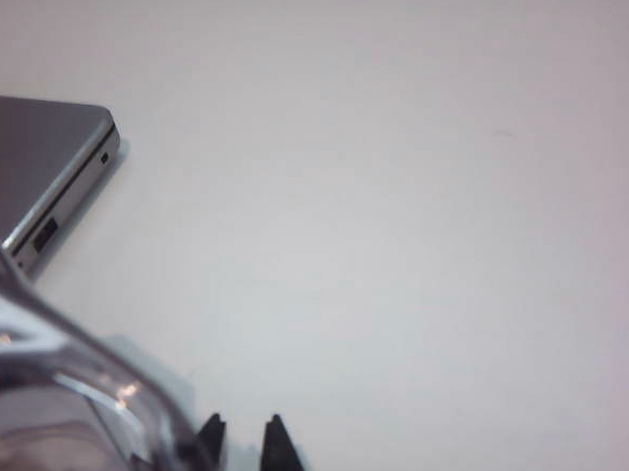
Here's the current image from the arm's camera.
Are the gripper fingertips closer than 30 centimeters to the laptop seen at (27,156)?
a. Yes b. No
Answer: a. Yes
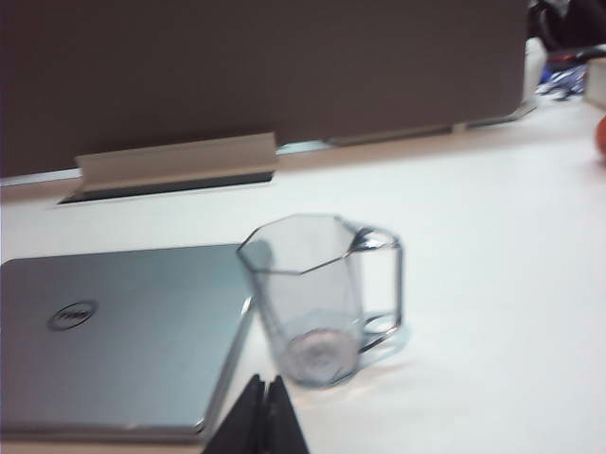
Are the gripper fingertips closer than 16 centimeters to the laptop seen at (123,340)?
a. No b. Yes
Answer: a. No
